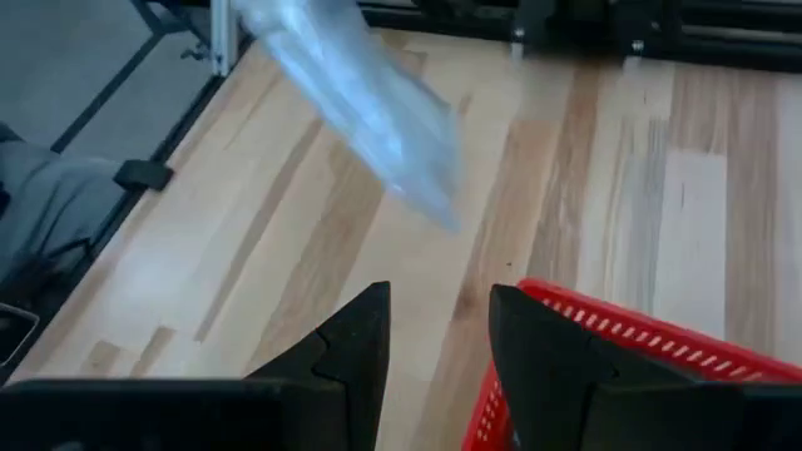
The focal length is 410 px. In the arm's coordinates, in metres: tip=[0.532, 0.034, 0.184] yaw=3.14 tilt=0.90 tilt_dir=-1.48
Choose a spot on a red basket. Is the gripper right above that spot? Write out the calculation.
Red basket: at (697, 352)
Spot straight below the gripper: (452, 399)
Error right in the picture ≈ 0.138 m
Error up in the picture ≈ 0.015 m
Picture right, in the arm's axes = (cos(yaw), sin(yaw)) = (cos(3.14), sin(3.14)) = (-1.000, 0.002)
Picture up, in the arm's axes = (-sin(yaw), cos(yaw)) = (-0.002, -1.000)
Move = error right * picture right + error up * picture up = 0.138 * (-1.000, 0.002) + 0.015 * (-0.002, -1.000) = (-0.138, -0.015) m
Target = tip + move = (0.532, 0.034) + (-0.138, -0.015) = (0.394, 0.019) m
Distance to move = sqrt((-0.138)^2 + (-0.015)^2) = 0.139 m
Lined up (within 0.02 m)? 0.139 >= 0.02, so no
